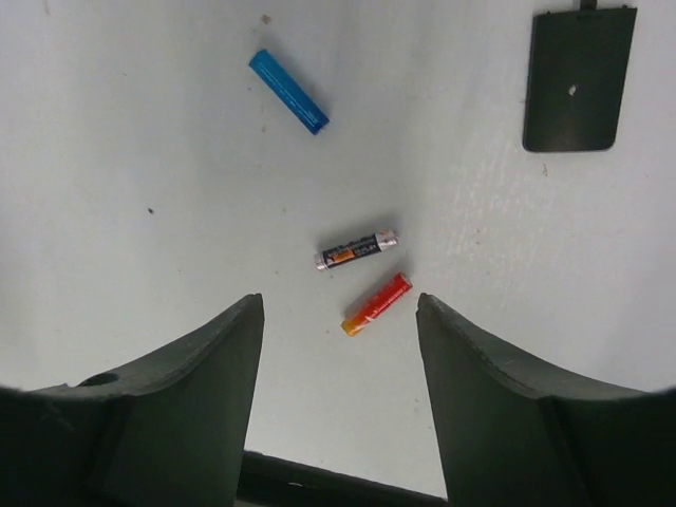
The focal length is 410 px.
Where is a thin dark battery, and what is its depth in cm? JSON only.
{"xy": [383, 240], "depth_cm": 20.2}
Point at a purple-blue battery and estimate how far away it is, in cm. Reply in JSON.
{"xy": [264, 63], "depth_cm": 18.0}
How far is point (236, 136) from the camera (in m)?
0.201
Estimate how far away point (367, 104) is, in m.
0.189
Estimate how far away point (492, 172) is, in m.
0.193
